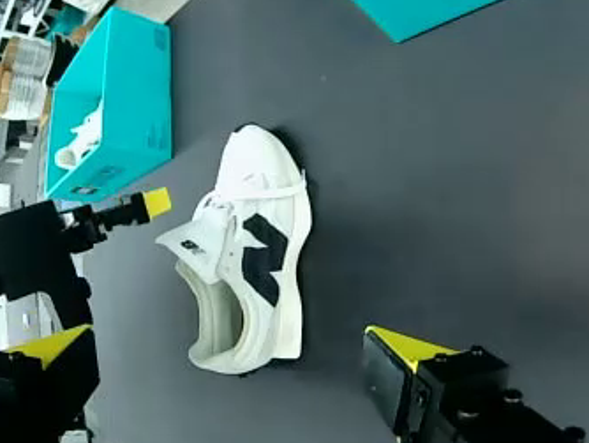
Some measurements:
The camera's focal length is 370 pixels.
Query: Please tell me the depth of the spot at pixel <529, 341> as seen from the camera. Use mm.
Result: 268 millimetres
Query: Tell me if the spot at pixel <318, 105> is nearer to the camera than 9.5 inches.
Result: nope
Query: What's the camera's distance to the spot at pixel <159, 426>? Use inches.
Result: 24.1 inches
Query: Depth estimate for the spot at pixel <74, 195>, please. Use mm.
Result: 727 millimetres
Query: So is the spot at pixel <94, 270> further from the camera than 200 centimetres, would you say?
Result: nope
